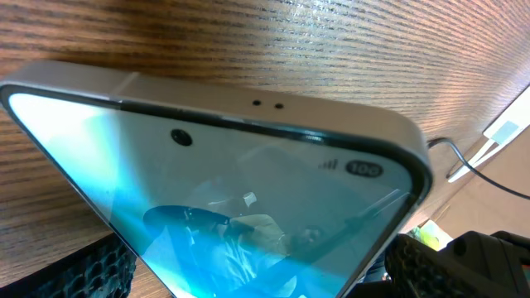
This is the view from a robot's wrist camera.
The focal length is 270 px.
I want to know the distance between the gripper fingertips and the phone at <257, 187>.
50 mm

